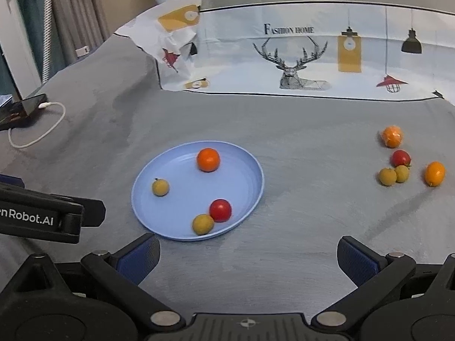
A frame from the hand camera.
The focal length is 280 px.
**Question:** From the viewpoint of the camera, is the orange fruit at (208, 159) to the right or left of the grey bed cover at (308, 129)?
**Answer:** left

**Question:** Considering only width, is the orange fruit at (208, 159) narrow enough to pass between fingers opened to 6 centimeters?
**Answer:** Yes.

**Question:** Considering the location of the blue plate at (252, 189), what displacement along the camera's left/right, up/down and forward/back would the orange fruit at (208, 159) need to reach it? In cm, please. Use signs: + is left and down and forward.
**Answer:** -6.7, 4.5, -3.5

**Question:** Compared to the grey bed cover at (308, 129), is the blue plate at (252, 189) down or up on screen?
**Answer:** down

